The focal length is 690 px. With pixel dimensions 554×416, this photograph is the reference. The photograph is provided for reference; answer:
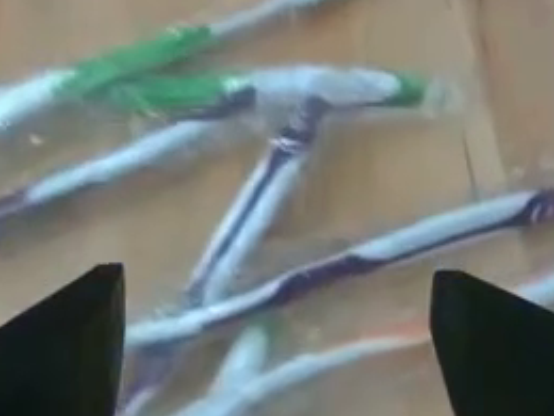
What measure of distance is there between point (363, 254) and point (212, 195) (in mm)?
52

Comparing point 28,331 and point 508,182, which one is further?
point 508,182

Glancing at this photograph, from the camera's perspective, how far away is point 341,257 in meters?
0.214

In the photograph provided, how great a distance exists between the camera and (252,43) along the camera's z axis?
24.7 cm

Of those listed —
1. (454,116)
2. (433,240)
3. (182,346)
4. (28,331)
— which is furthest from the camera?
(454,116)

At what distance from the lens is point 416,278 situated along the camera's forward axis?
0.721 ft

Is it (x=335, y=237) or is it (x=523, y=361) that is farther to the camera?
(x=335, y=237)

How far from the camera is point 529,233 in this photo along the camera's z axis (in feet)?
0.749

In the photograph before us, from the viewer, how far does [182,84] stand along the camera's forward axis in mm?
236

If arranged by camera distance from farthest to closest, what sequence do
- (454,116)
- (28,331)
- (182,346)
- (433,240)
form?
1. (454,116)
2. (433,240)
3. (182,346)
4. (28,331)

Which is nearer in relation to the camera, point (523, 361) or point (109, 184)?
point (523, 361)

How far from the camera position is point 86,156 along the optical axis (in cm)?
22.8

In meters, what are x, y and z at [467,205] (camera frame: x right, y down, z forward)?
(0.061, -0.001, 0.231)

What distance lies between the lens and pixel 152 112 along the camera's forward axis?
23.3 cm

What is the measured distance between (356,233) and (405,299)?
25 millimetres

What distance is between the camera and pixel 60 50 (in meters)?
0.243

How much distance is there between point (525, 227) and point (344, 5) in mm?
101

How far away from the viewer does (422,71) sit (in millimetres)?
248

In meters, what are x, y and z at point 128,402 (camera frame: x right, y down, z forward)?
(-0.041, 0.054, 0.191)

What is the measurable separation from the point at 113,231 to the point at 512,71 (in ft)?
0.493

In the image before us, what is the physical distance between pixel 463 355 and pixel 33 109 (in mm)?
171

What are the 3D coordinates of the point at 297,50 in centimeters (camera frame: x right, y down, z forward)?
(0.7, -5.7, 24.8)

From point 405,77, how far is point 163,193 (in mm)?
95
